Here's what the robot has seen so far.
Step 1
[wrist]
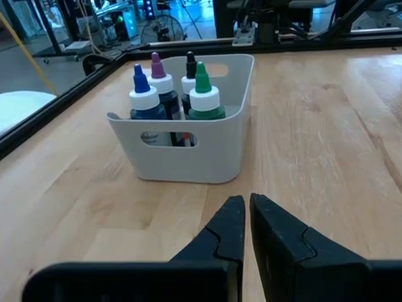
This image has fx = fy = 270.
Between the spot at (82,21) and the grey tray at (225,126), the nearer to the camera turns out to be the grey tray at (225,126).
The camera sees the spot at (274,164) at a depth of 303 millimetres.
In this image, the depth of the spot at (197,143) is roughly 255 millimetres.
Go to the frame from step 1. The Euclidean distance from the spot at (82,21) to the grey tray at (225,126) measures 4598 millimetres.
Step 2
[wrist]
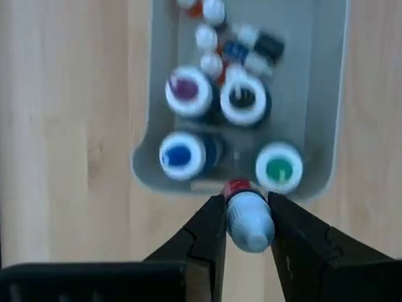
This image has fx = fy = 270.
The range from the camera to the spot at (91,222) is 295 millimetres.
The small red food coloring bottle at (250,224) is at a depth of 85 millimetres.
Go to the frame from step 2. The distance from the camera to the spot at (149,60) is 208 millimetres.
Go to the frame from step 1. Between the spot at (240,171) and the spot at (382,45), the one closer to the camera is the spot at (240,171).
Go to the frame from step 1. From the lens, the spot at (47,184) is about 334 millimetres away.
